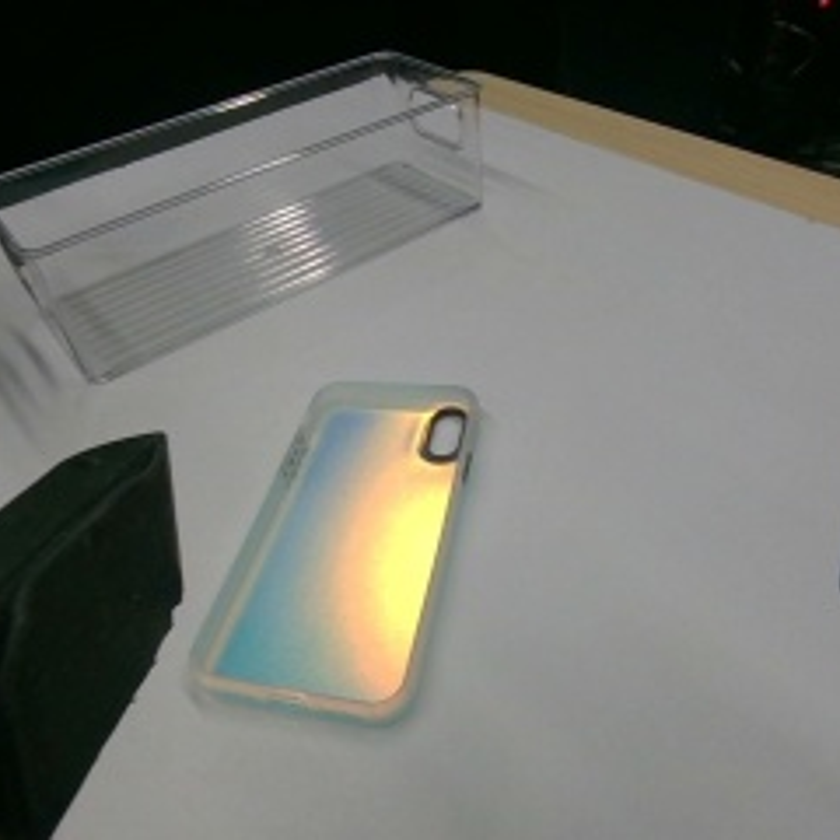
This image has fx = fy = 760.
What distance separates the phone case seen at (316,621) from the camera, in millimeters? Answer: Around 256 mm
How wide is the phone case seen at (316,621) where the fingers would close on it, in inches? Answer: Around 2.9 in
